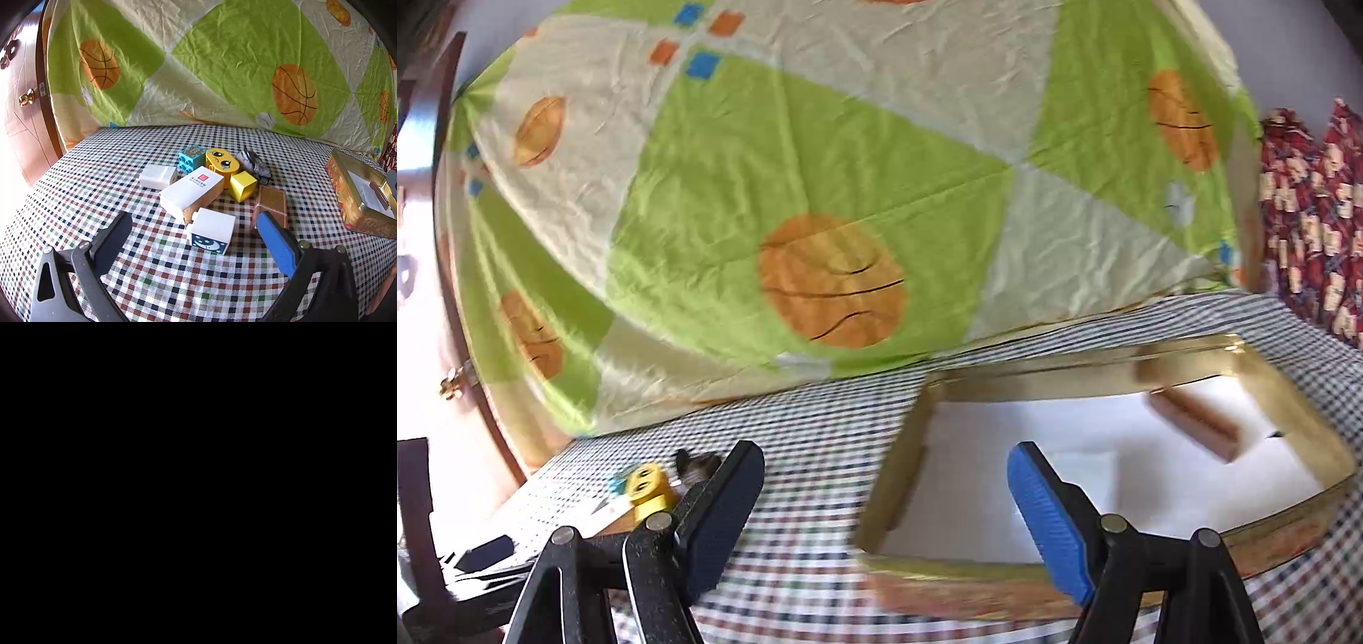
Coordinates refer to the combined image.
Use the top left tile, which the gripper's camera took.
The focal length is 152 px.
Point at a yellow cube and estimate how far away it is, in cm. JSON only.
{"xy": [241, 185], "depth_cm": 18.2}
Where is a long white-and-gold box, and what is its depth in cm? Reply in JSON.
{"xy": [191, 190], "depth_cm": 17.9}
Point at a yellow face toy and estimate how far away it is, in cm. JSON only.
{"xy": [222, 162], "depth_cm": 21.3}
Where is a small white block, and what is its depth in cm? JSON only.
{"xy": [157, 175], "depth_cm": 20.8}
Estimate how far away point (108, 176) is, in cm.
23.6
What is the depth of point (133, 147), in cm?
31.7
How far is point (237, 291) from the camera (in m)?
0.10
